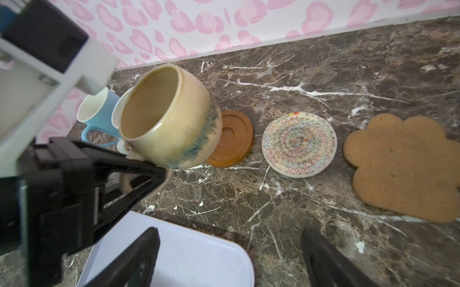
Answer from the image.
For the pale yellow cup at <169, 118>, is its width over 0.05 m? yes
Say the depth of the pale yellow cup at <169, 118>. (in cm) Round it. around 14 cm
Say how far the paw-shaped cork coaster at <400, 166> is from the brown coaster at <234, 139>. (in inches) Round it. around 9 in
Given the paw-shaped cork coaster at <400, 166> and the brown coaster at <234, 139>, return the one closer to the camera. the paw-shaped cork coaster
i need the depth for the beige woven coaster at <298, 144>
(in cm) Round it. around 25 cm
